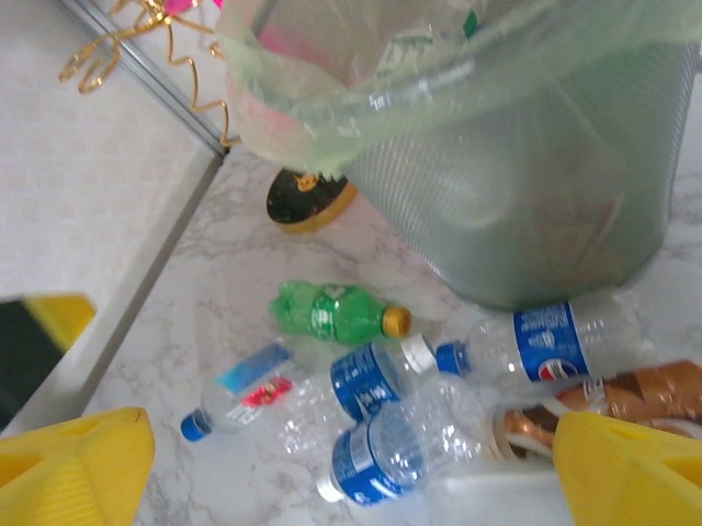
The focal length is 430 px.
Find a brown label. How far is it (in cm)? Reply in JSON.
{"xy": [614, 398], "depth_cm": 27.2}
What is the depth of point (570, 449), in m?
0.088
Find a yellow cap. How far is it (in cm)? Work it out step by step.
Location: (397, 321)
Edges: (397, 307), (397, 336)
Size in pixels = 336 - 307 = 29 px
Real size ~ 2.8 cm
Distance = focal length * real size / size in pixels = 430 * 2.8 / 29 = 41.5 cm
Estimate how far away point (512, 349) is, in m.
0.327
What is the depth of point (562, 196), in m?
0.236
